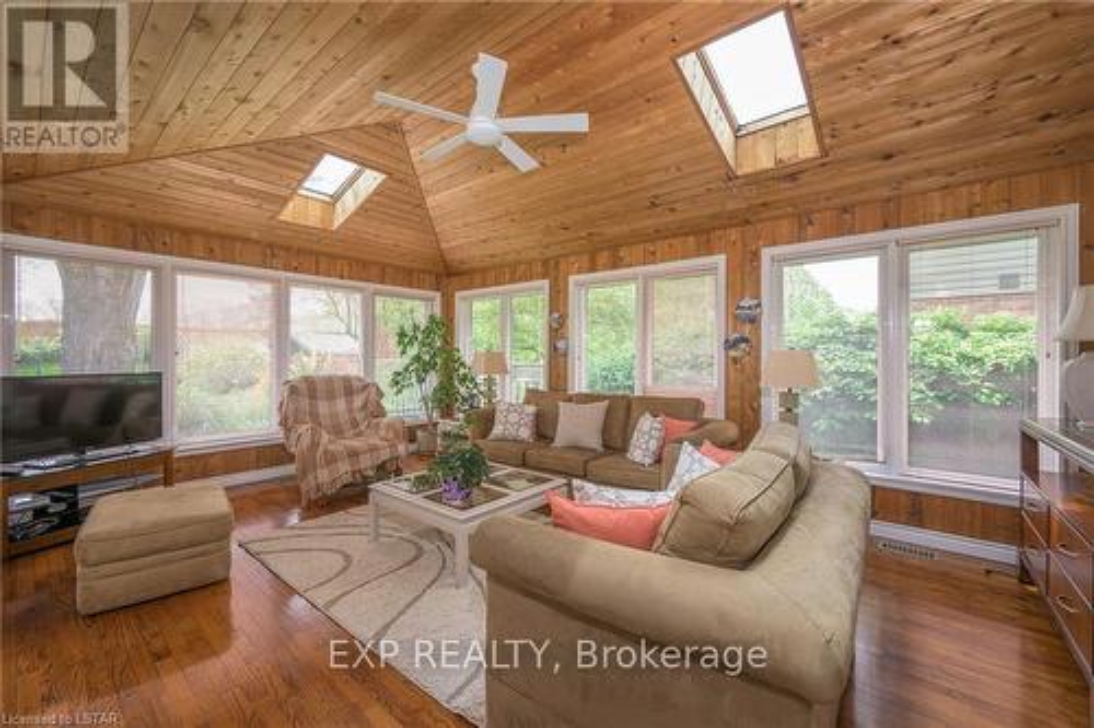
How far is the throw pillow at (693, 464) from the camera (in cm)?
199.4
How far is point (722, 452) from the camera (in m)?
2.206
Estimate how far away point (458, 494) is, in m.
2.834
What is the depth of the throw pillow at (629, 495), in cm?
170.8
